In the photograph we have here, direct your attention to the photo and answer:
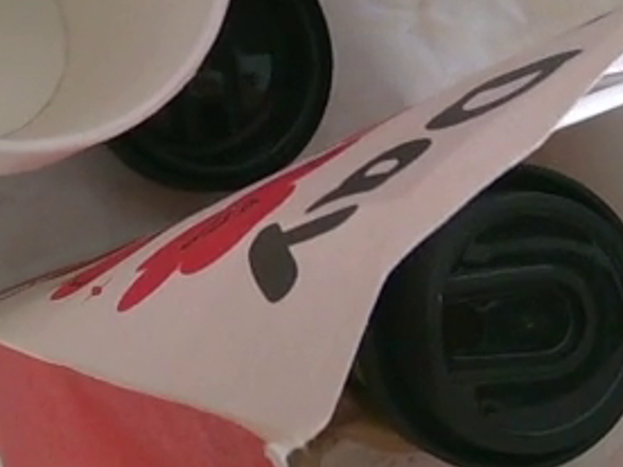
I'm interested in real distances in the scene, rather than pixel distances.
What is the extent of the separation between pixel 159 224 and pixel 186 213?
0.01 m

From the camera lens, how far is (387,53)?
377mm

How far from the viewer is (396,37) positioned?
38.0 cm

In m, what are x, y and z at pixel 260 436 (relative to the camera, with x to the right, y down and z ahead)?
(-0.005, 0.018, 0.080)

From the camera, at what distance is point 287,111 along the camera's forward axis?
320 mm

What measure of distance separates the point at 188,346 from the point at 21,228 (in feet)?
0.73

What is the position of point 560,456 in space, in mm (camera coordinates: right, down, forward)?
(83, 74, 301)

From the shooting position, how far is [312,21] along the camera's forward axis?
1.040 feet

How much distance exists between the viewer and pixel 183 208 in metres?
0.33

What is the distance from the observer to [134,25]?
218 mm

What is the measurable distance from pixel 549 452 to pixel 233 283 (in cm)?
21.5

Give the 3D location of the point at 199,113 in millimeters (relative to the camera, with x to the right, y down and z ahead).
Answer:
(-39, -42, 310)

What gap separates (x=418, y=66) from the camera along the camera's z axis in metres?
0.38

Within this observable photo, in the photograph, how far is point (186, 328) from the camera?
0.11 metres

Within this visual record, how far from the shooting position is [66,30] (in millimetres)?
262
